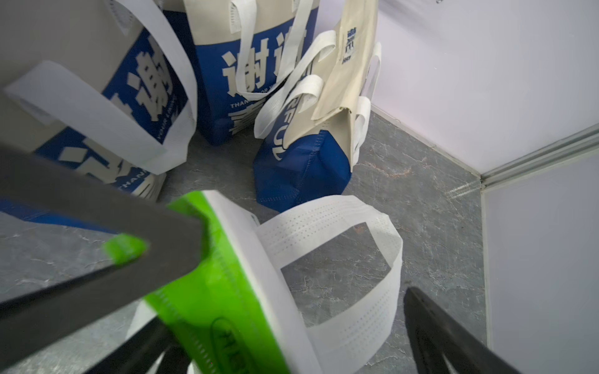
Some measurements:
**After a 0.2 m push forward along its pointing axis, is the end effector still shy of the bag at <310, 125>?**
No.

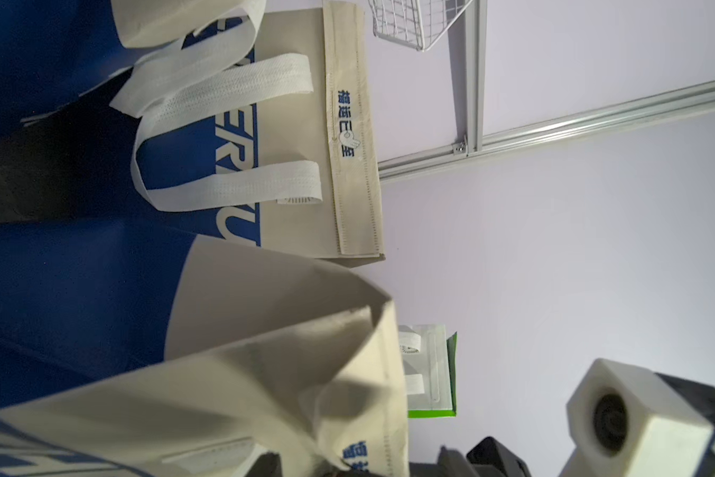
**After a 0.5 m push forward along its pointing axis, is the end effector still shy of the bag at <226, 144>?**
No.

